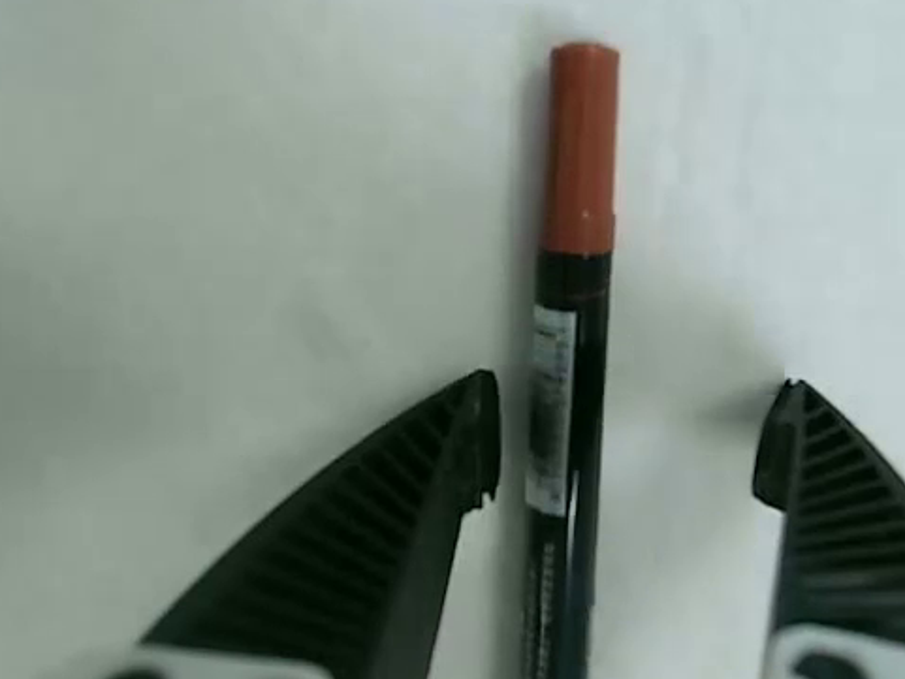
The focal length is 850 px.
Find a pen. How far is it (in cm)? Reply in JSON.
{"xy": [578, 211], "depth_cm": 13.4}
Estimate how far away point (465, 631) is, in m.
0.163
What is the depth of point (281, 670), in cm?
8.0
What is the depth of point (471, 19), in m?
0.132
